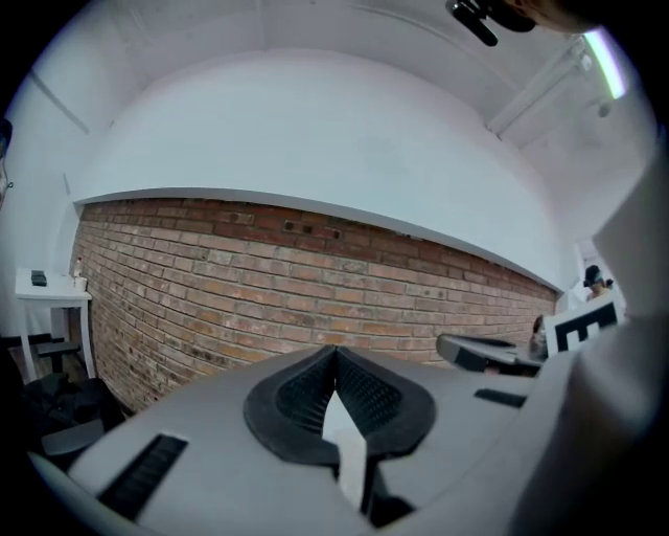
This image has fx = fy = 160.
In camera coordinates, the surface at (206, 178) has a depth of 456 millimeters.
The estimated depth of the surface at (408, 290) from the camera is 647 millimeters.
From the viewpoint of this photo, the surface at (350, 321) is 598 millimeters away.
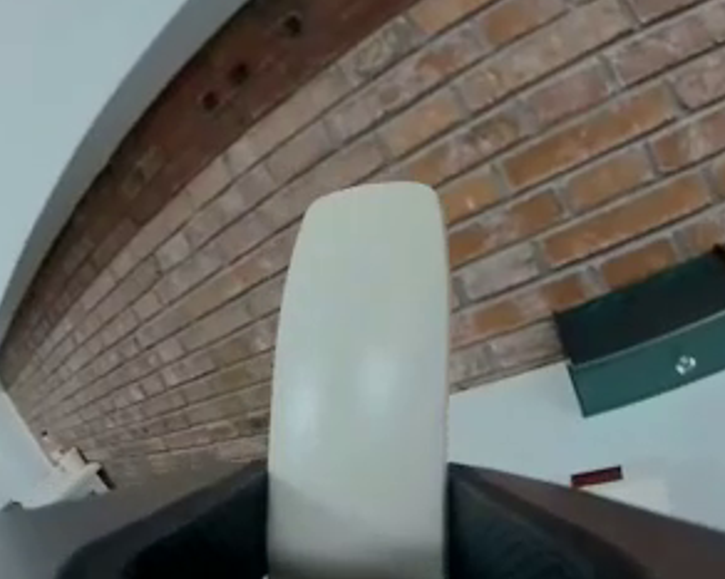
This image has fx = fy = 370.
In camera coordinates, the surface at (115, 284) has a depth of 844 millimeters.
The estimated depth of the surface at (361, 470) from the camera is 84 millimeters.
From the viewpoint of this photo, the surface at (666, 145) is 375 millimeters away.
